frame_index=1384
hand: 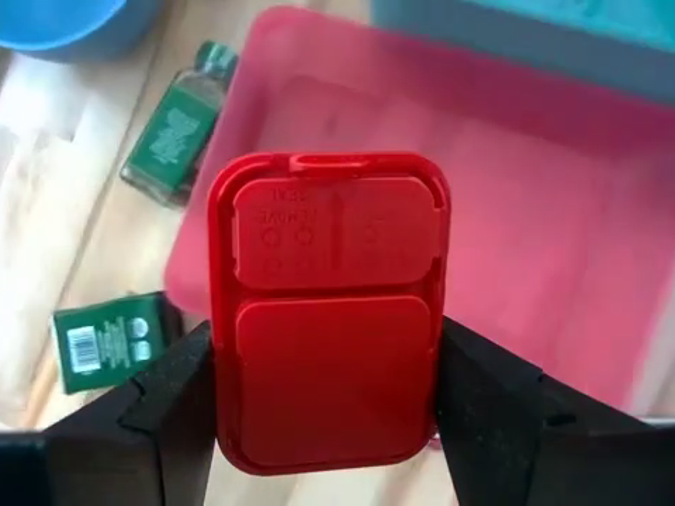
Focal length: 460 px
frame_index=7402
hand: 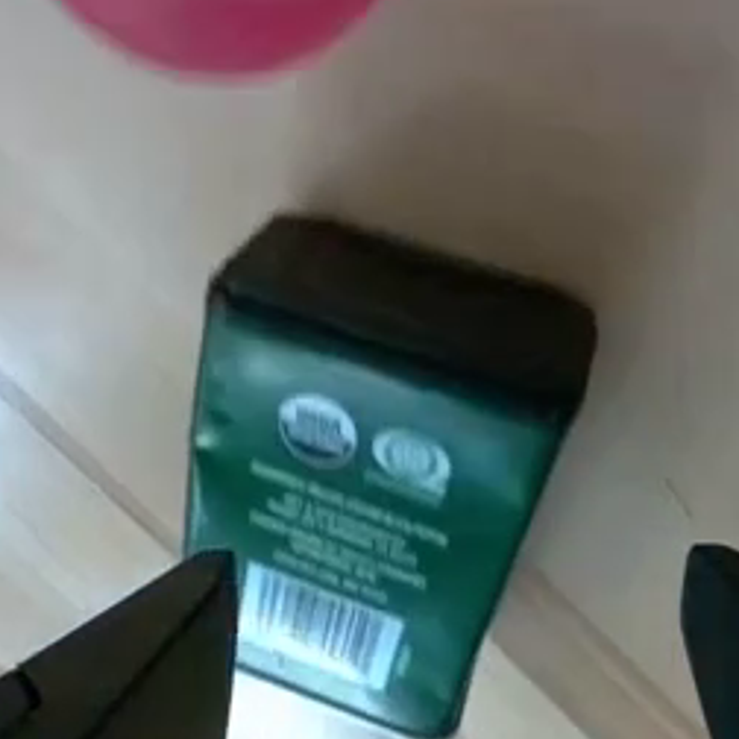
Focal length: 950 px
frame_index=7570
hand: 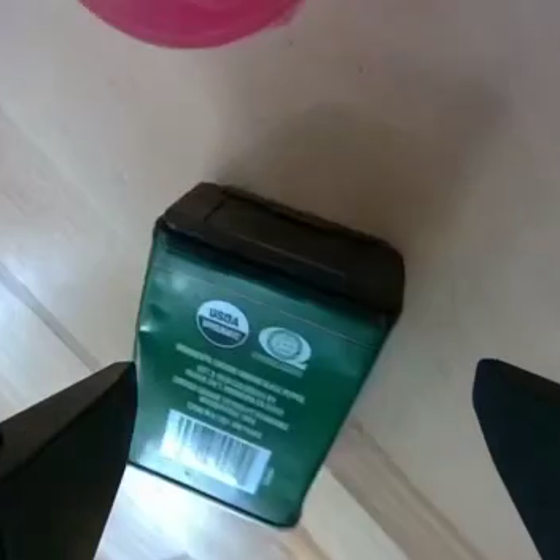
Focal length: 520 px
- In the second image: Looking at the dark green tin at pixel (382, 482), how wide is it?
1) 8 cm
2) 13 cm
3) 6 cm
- 3) 6 cm
